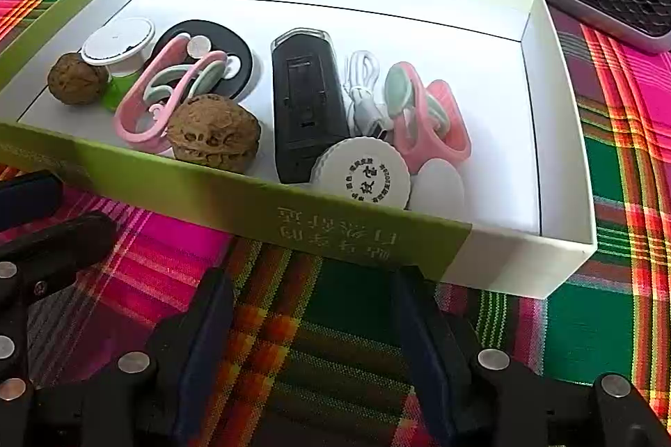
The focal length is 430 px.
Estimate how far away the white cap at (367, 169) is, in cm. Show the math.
Actual size: about 2.6 cm
Opposite edges: (319, 158), (410, 180)
Apparent size = sqrt((410 - 319)^2 + (180 - 158)^2) = 94 px
Distance from the camera = focal length * actual size / apparent size = 430 * 2.6 / 94 = 11.9 cm
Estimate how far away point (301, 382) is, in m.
0.110
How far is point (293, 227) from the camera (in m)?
0.122
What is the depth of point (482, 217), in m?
0.140
